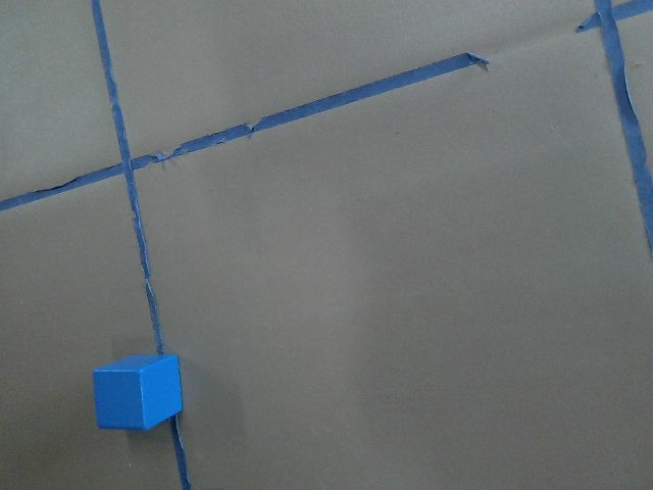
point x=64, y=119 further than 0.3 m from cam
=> yes
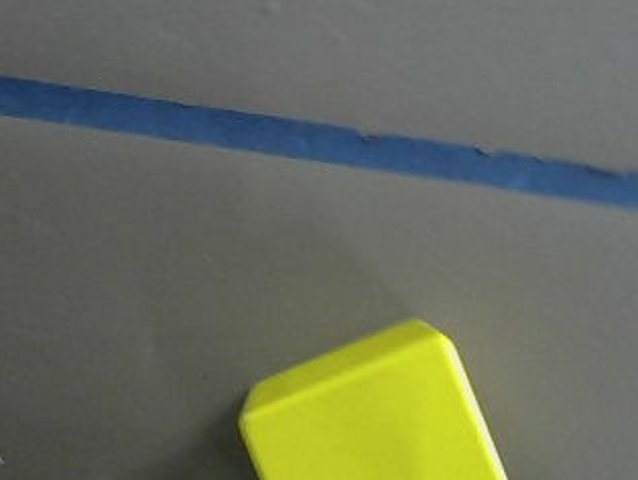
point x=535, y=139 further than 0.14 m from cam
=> yes
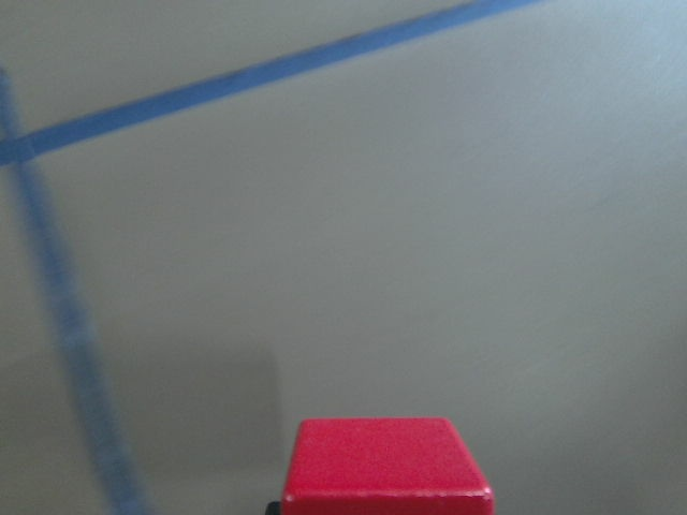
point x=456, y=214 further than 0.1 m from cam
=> yes
